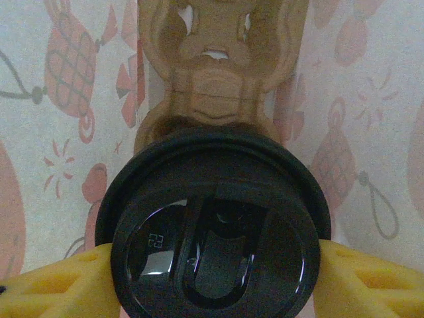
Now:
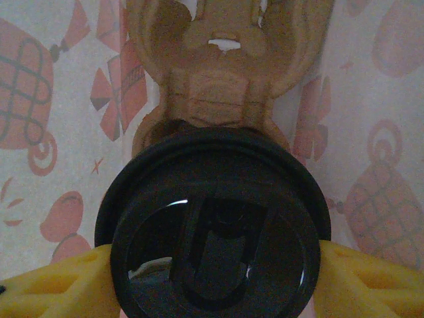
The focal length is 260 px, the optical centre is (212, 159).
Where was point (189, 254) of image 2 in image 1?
moved
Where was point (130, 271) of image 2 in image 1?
moved
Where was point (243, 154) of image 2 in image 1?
moved
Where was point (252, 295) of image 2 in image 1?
moved
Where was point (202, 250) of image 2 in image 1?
moved
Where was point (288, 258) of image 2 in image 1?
moved
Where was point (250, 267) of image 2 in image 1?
moved
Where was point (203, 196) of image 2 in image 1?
moved
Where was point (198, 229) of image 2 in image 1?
moved
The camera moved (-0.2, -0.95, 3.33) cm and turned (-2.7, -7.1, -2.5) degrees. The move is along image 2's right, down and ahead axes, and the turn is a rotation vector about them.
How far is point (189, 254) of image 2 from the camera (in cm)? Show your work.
In image 1: it moved, so can't triangulate
Estimated depth ~ 7.5 cm
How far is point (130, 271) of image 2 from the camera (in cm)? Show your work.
In image 1: it moved, so can't triangulate
Estimated depth ~ 7.5 cm
